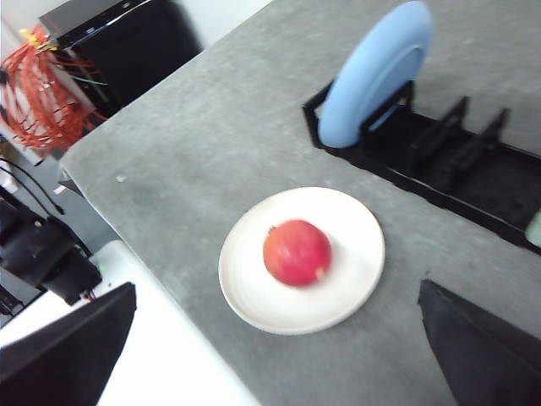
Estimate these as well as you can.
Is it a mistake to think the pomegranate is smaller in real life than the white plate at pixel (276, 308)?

no

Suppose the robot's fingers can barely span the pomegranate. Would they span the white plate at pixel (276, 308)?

no

